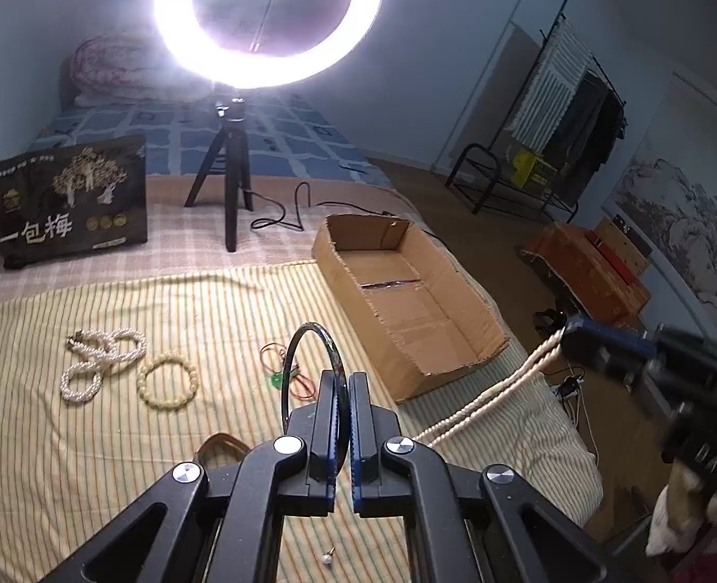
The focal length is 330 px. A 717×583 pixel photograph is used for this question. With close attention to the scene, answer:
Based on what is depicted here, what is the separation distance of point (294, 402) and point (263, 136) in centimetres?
76.9

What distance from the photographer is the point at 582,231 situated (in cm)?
170.2

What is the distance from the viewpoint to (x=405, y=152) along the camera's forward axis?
80.73 inches

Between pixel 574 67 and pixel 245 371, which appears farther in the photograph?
pixel 574 67

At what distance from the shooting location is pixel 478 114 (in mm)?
1989

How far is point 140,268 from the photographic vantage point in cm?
33.3

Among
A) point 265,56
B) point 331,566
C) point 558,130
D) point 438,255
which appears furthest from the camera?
point 558,130

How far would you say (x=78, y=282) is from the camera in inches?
10.91

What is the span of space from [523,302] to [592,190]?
93.89 inches

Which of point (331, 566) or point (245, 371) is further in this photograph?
point (245, 371)

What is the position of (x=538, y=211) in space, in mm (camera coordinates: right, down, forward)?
(1787, -795, 2801)

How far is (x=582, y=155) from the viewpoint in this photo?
74.01 inches

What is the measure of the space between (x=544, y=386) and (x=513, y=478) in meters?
0.495

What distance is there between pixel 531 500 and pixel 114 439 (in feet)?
0.962

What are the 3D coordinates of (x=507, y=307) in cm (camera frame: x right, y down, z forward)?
(62.7, 6.3, 126.1)

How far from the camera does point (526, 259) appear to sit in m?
1.688

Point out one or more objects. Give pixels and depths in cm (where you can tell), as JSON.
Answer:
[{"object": "thin dark bangle", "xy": [299, 345]}, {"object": "small pearl stud", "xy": [327, 557], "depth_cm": 19.8}, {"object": "yellow bead bracelet", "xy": [168, 382]}, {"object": "open cardboard box", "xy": [461, 335], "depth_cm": 44.2}, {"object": "black tripod", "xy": [229, 187], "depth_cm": 39.2}, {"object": "black printed bag", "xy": [66, 203]}]

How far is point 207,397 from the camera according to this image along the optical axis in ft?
0.864
